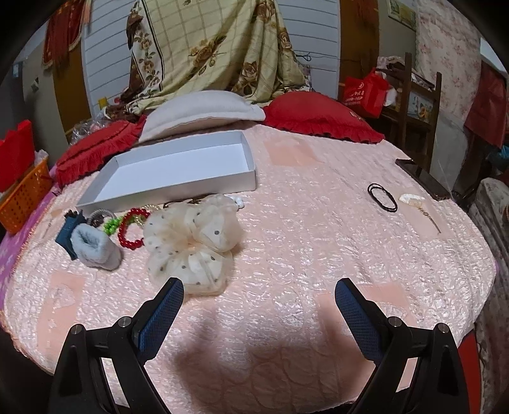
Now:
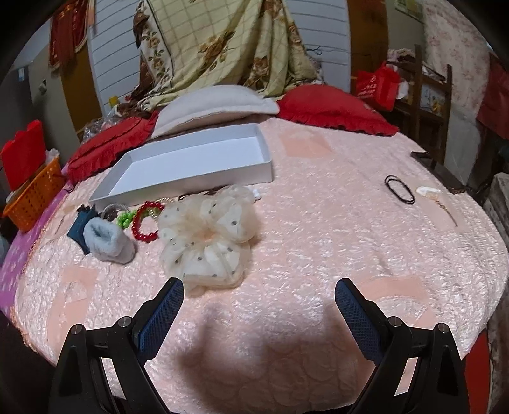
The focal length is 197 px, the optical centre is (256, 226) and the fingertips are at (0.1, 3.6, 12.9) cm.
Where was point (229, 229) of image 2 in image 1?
[211, 239]
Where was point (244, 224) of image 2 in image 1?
[226, 234]
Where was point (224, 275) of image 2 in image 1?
[207, 283]
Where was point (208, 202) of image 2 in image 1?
[192, 210]
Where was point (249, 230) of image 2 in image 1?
[231, 239]
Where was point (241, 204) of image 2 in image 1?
[224, 214]
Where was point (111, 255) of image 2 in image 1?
[98, 262]
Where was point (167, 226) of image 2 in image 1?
[152, 234]
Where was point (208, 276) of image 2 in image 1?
[192, 284]
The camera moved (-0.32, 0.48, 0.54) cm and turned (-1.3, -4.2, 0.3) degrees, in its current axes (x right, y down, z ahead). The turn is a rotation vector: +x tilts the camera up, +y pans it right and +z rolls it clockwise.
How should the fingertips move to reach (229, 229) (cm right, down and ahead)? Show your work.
Same point in image 1: (211, 239)
Lens distortion: small
Without the rotation = (211, 239) rotated by (1.3, 4.2, -0.3) degrees = (226, 235)
Shift in y = 235 − 229 = 6 px, too small to triangulate
Estimated depth ≈ 17.4 cm
Right of the camera = (x − centre x) × depth / focal length = (229 − 256) × 17.4 / 197 = -2.4 cm
Down from the camera = (y − centre y) × depth / focal length = (229 − 226) × 17.4 / 197 = 0.3 cm
Offset = (right, down, depth) − fingertips = (-2.4, 0.3, 17.4) − (0.1, 3.6, 12.9) = (-2.5, -3.3, 4.5) cm
Would closing now pinch that exact spot? no
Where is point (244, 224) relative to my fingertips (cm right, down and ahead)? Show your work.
Same point in image 1: (226, 234)
Lens distortion: small
Without the rotation = (226, 234) rotated by (1.3, 4.2, -0.3) degrees = (241, 230)
Shift in y = 230 − 224 = 6 px, too small to triangulate
Estimated depth ≈ 17.6 cm
Right of the camera = (x − centre x) × depth / focal length = (244 − 256) × 17.6 / 197 = -1.1 cm
Down from the camera = (y − centre y) × depth / focal length = (224 − 226) × 17.6 / 197 = -0.2 cm
Offset = (right, down, depth) − fingertips = (-1.1, -0.2, 17.6) − (0.1, 3.6, 12.9) = (-1.2, -3.8, 4.7) cm
Would closing now pinch that exact spot? no
